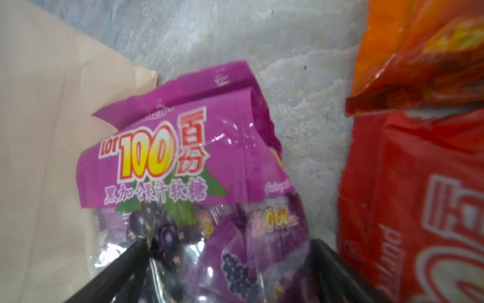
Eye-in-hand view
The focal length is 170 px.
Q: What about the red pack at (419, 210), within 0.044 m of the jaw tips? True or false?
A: False.
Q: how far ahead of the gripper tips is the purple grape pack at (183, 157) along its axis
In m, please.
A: 0.010
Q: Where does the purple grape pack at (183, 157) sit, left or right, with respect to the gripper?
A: left
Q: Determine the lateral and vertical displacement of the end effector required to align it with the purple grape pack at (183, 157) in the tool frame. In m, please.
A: left by 0.024 / up by 0.049
